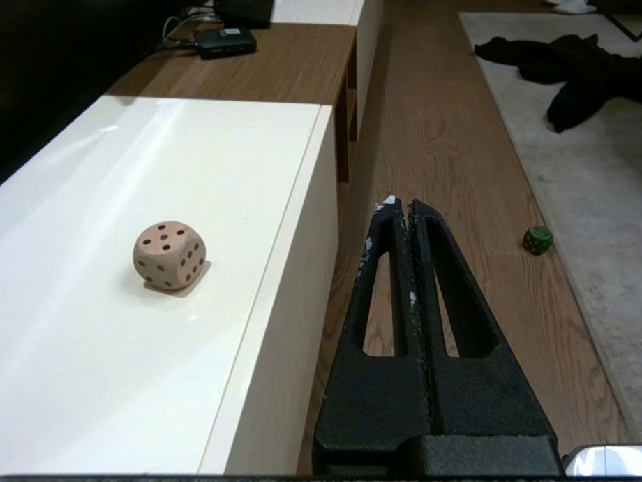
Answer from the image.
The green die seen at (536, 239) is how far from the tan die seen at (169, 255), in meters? 0.833 meters
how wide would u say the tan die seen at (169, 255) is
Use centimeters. 6.2 centimeters
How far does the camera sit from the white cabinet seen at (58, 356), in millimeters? 367 millimeters
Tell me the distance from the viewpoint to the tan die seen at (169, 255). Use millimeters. 383 millimeters
